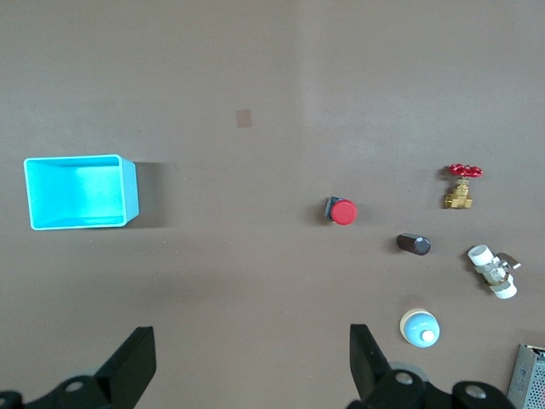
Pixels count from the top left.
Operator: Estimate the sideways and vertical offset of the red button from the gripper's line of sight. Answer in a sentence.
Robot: To point right at the red button, I need to shift 11.3 centimeters to the right and 2.9 centimeters up.
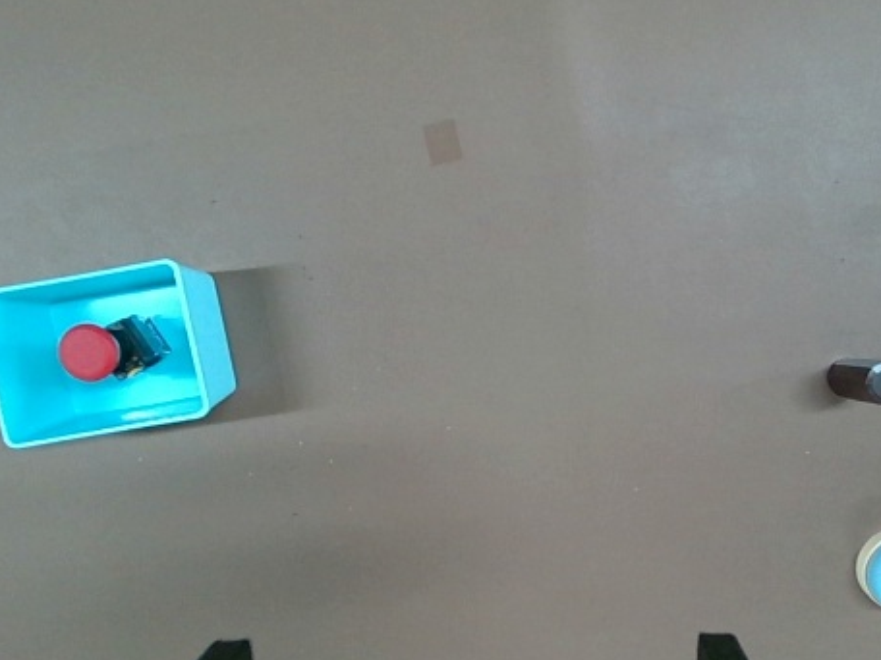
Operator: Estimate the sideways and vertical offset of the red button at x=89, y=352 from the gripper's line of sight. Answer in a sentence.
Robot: To point right at the red button at x=89, y=352, I need to shift 27.8 centimeters to the left and 4.6 centimeters up.
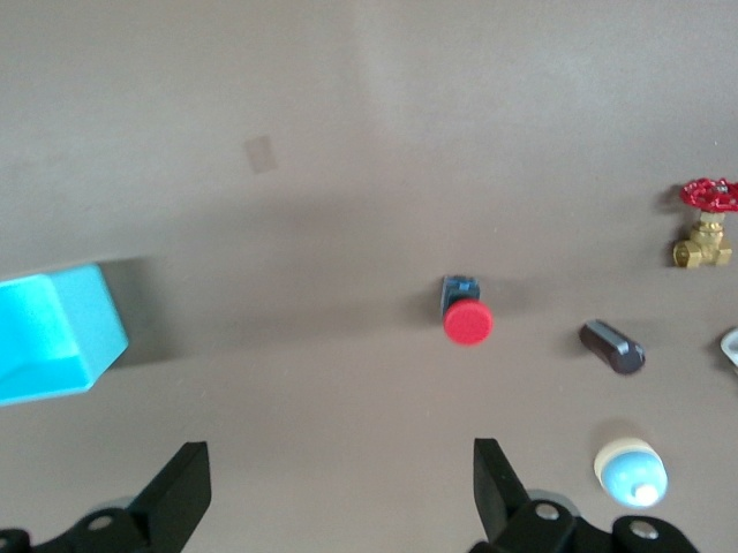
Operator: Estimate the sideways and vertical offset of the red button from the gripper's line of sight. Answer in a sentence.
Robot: To point right at the red button, I need to shift 8.4 centimeters to the right and 1.6 centimeters up.
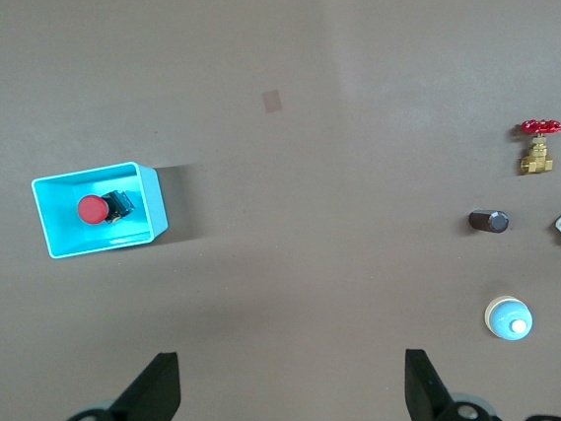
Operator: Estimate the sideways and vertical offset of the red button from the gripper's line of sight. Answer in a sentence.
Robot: To point right at the red button, I need to shift 28.2 centimeters to the left and 4.0 centimeters up.
